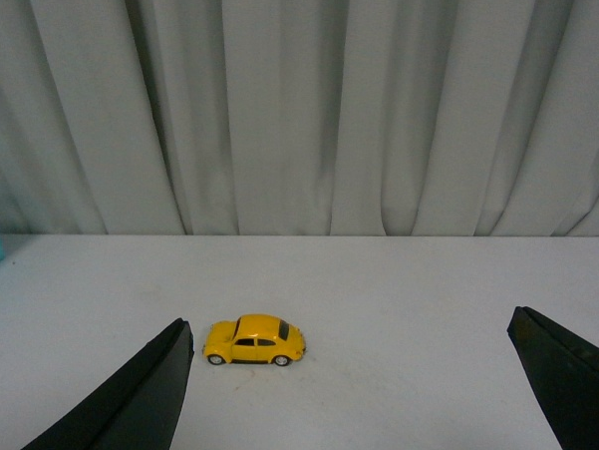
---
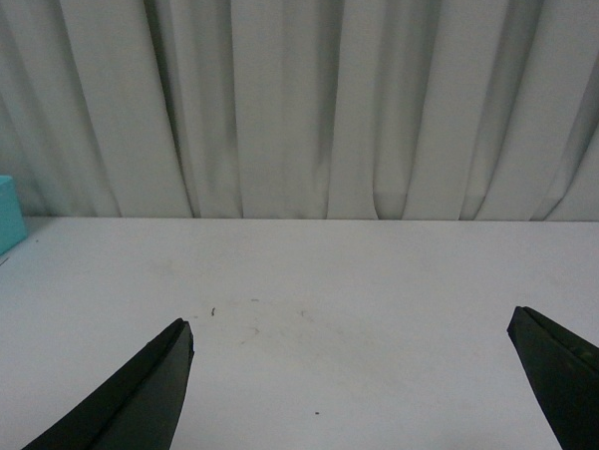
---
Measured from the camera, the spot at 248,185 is 0.61 meters away.
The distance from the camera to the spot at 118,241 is 0.59 meters.
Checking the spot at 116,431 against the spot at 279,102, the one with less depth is the spot at 116,431.
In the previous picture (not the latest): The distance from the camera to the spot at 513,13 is 0.41 meters.
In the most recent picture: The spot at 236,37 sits 0.48 meters from the camera.
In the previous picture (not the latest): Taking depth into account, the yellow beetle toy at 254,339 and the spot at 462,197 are 0.35 meters apart.
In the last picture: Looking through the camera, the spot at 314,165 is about 0.60 meters away.
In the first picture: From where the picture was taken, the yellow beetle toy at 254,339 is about 0.36 meters away.
